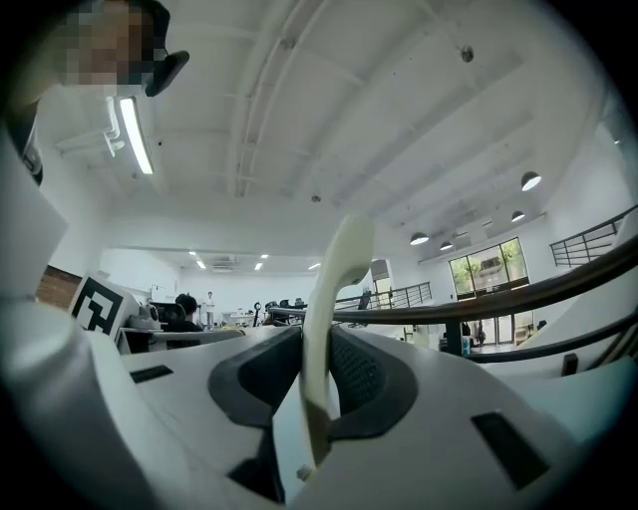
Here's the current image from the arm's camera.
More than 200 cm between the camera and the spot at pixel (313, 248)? yes
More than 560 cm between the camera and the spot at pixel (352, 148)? no
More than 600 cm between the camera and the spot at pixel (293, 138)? no
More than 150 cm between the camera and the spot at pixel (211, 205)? yes
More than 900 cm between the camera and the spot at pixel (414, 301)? no
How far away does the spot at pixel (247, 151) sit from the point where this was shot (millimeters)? 2238 mm
